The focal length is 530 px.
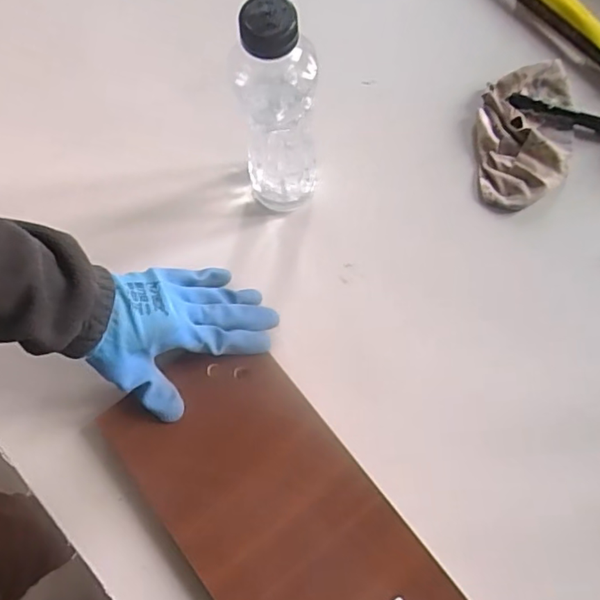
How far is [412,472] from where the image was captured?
0.474m

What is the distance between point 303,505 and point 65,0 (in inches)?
39.93

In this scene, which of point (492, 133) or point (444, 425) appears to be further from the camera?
point (492, 133)

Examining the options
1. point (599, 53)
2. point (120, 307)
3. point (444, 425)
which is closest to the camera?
point (120, 307)

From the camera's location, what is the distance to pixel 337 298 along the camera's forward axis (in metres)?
0.527

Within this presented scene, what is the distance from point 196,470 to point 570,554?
319mm

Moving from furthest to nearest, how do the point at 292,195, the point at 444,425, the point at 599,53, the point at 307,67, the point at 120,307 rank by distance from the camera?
the point at 599,53 → the point at 292,195 → the point at 444,425 → the point at 120,307 → the point at 307,67

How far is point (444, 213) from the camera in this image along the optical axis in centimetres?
55.8

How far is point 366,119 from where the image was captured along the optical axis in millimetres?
601

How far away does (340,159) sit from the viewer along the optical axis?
0.580 metres

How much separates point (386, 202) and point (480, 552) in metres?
0.342

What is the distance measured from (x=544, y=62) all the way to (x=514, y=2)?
0.374 feet

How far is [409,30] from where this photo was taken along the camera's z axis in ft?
2.108

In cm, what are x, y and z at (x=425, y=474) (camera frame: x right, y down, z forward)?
(11.1, 15.4, 47.1)

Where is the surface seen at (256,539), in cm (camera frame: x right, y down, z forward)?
(-3.6, 19.8, 43.9)

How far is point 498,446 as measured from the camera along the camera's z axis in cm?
47.0

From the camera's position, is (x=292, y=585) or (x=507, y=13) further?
(x=507, y=13)

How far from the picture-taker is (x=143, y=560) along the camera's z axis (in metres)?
0.451

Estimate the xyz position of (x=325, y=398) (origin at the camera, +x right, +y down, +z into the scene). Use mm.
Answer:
(24, 94, 505)

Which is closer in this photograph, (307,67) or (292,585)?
(307,67)

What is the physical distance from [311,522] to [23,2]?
42.09 inches

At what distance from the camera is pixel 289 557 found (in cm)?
43.4

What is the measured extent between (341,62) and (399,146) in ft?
0.425
